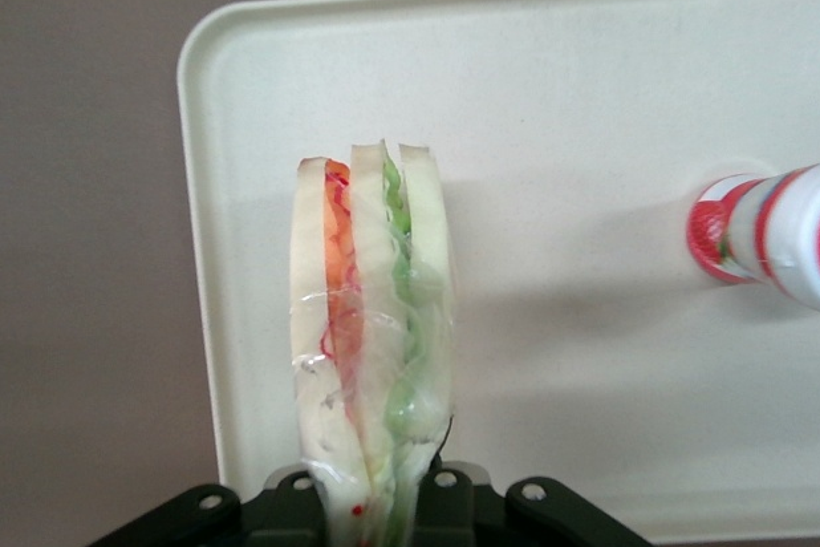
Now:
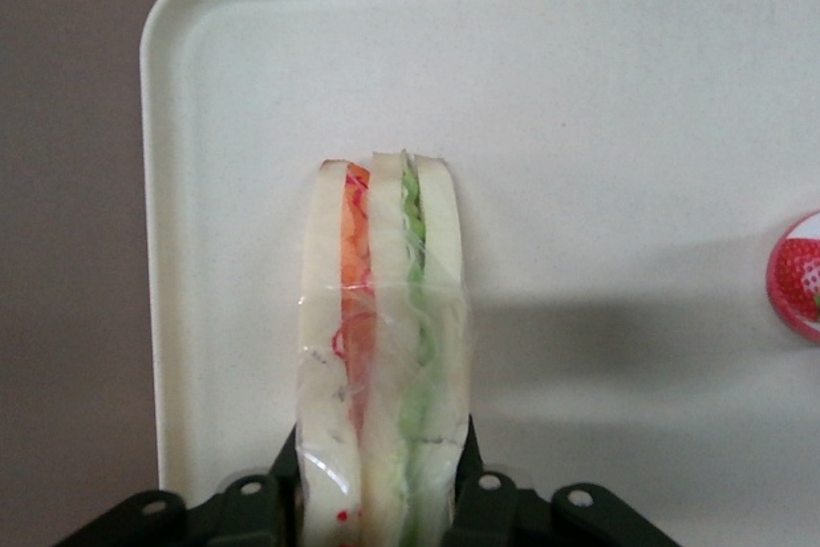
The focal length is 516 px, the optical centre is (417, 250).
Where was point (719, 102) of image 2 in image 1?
[643, 97]
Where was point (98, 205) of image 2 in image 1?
[145, 205]
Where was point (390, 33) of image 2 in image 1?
[380, 53]
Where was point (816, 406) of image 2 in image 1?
[728, 331]
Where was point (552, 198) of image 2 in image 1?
[516, 179]
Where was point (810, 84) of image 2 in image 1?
[711, 80]
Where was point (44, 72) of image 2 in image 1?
[94, 97]
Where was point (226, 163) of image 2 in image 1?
[251, 165]
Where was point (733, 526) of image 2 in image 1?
[670, 429]
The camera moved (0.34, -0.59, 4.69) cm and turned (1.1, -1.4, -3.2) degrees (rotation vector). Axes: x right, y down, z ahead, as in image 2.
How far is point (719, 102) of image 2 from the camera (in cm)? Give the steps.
Same point in image 1: (643, 97)
Lens distortion: small
Without the rotation = (643, 97) rotated by (-1.1, 1.4, 3.2) degrees = (665, 119)
Shift in x = 665 − 719 = -54 px
Pixels from centre = 665 − 417 = 248 px
Depth = (focal length × move right − pixels from centre × move ahead) / shift = (516 × 0.34 − 248 × 4.69) / (-54) = (175.44 − 1163.12) / (-54) = -987.68 / (-54) = 18.3 cm
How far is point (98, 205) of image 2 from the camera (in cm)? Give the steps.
Same point in image 1: (145, 205)
Lens distortion: small
Without the rotation = (145, 205) rotated by (-1.1, 1.4, 3.2) degrees = (164, 201)
Shift in x = 164 − 98 = 66 px
Pixels from centre = 164 − 417 = -253 px
Depth = (focal length × move right − pixels from centre × move ahead) / shift = (516 × 0.34 − (-253) × 4.69) / 66 = (175.44 − (-1186.57)) / 66 = 1362.01 / 66 = 20.6 cm
